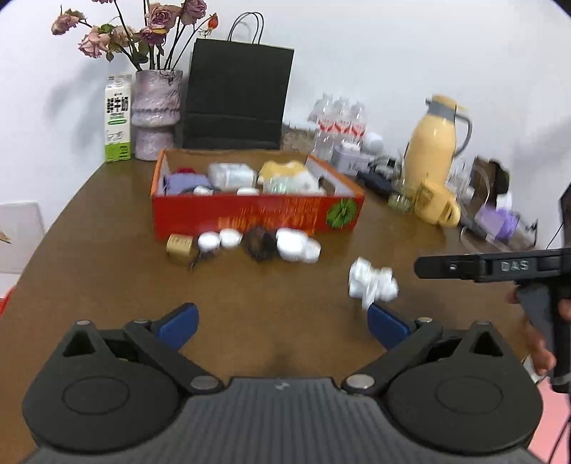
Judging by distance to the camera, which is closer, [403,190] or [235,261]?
[235,261]

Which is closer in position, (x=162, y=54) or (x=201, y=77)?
(x=162, y=54)

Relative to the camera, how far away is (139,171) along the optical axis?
54.9 cm

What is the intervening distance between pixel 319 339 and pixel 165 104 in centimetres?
61.1

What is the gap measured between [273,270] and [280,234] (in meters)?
0.058

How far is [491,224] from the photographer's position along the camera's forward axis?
58.9 cm

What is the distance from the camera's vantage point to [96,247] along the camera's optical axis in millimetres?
307

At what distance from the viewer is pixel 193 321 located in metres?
0.128

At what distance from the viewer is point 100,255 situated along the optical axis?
295 millimetres

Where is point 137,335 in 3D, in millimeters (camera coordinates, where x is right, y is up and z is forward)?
(-52, -34, 80)

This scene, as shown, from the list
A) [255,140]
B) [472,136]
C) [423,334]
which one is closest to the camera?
[423,334]

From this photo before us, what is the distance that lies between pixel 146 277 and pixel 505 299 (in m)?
0.589

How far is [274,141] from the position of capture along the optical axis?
68.3cm

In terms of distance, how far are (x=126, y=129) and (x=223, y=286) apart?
0.548 m

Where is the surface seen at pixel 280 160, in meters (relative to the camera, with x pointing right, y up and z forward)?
(-0.008, 0.174, 0.572)

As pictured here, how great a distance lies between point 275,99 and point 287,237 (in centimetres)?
44.1

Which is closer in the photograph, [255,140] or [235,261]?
[235,261]

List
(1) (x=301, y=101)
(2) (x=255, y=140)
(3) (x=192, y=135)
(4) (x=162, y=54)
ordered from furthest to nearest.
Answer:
(1) (x=301, y=101)
(2) (x=255, y=140)
(3) (x=192, y=135)
(4) (x=162, y=54)

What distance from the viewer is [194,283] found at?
29.3 cm

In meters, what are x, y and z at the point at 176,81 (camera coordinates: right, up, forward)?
(-0.265, 0.388, 0.533)

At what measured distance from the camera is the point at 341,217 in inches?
16.99

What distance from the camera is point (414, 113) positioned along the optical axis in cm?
84.9

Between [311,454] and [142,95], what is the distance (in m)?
0.706
